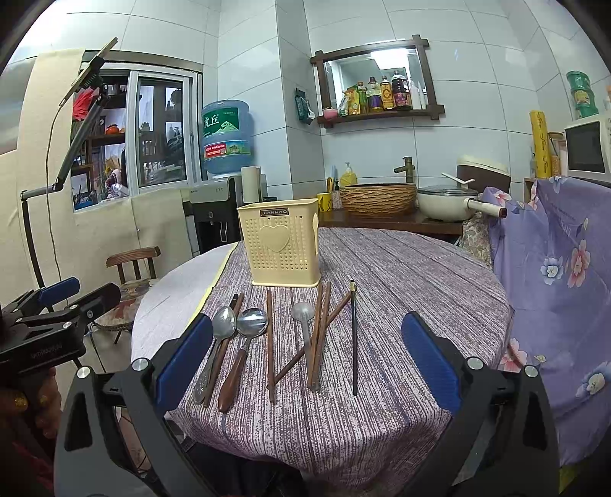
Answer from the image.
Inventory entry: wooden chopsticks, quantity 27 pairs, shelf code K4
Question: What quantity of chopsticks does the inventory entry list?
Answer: 27 pairs

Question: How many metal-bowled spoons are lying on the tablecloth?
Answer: There are three spoons on the tablecloth.

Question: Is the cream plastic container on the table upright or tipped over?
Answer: Upright

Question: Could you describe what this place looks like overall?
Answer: It looks like a home kitchen or dining area with pale tiled walls and a round table covered in a streaky patterned cloth. Utensils lie in front of a cream holder on the table, and behind it are a water dispenser, a counter with a white pan, and a mirror with a shelf of bottles. Robot gripper jaws with blue pads reach in from the bottom edge.

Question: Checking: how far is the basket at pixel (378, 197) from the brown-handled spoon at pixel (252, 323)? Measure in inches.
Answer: Roughly 31.4 inches

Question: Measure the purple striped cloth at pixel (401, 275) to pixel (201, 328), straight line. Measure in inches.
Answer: Roughly 16.0 inches

